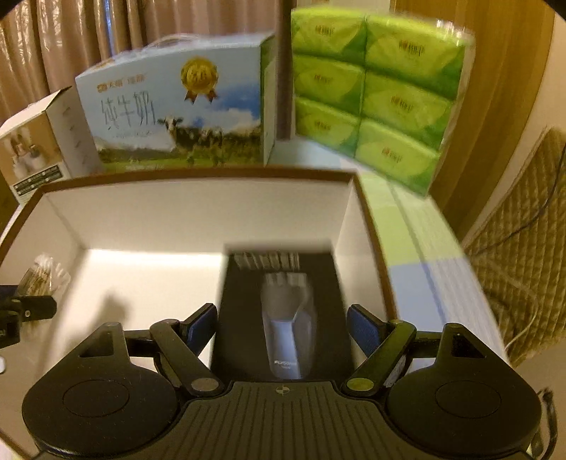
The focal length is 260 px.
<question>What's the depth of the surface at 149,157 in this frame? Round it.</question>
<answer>13 inches</answer>
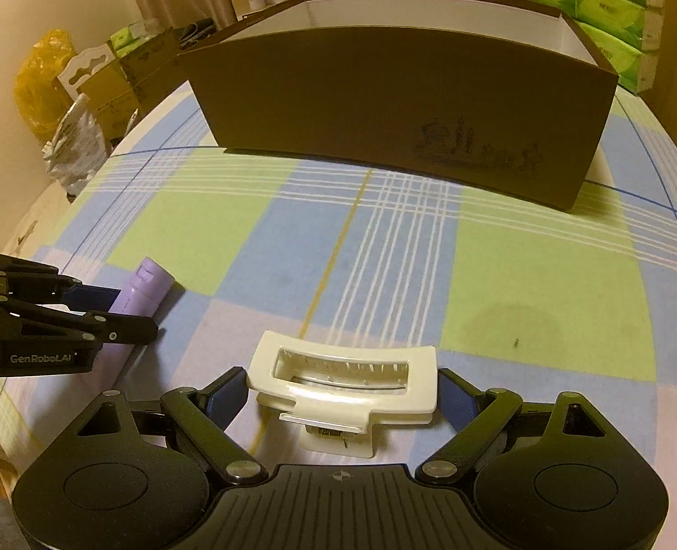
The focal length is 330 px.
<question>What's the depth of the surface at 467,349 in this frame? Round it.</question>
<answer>7 inches</answer>
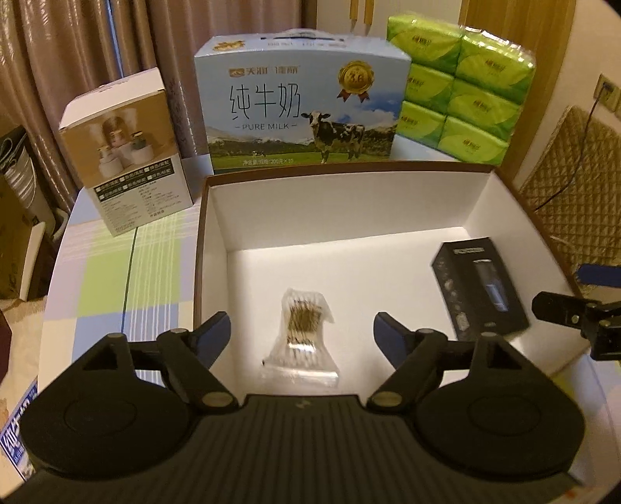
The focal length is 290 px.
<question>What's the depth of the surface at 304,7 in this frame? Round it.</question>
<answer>35 inches</answer>
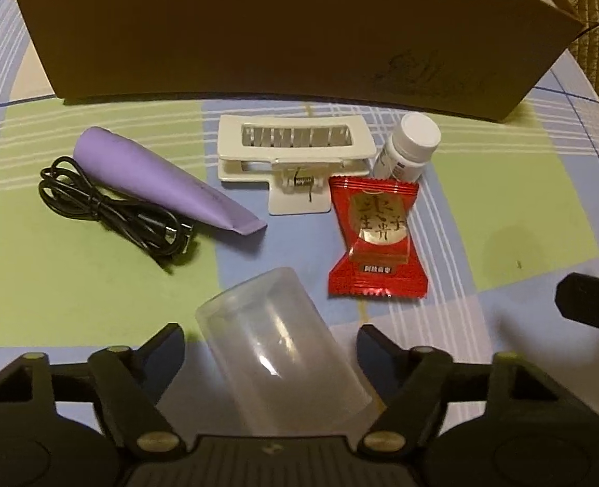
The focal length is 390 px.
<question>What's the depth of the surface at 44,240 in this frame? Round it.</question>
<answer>7 inches</answer>
